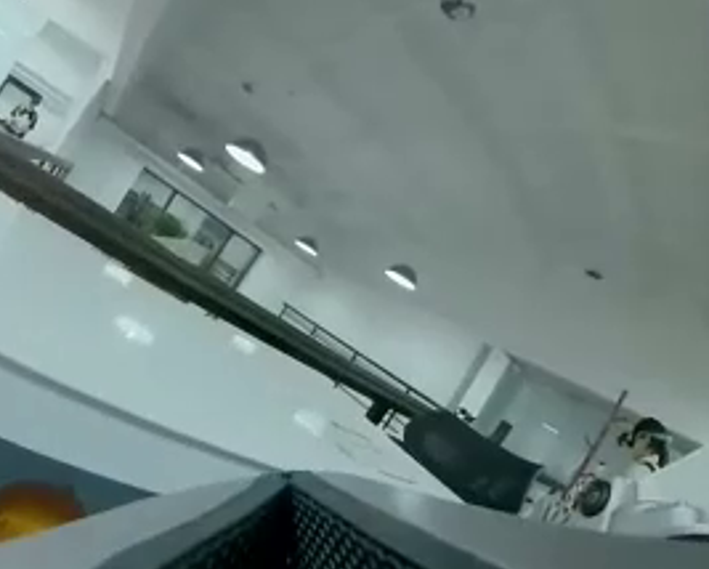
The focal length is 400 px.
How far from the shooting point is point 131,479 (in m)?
0.123

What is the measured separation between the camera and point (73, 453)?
0.108 m

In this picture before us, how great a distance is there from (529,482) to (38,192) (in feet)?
3.810

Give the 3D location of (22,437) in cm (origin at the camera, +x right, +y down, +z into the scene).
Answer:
(-10.4, 5.0, 9.7)

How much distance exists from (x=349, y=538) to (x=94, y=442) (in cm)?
9.0

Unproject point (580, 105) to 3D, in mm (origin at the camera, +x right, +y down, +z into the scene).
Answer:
(1721, -1314, 2782)

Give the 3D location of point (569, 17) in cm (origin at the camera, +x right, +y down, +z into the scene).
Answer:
(138.3, -161.5, 215.7)

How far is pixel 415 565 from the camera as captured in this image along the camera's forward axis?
70mm

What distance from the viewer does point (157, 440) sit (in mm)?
123

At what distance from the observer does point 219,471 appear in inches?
5.56

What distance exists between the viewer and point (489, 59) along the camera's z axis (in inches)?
107.90

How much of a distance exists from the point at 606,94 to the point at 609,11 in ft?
2.307

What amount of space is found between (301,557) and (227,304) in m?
0.909

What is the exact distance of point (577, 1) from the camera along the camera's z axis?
2020 millimetres

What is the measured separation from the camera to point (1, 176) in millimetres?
602

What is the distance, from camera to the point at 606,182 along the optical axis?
132.12 inches
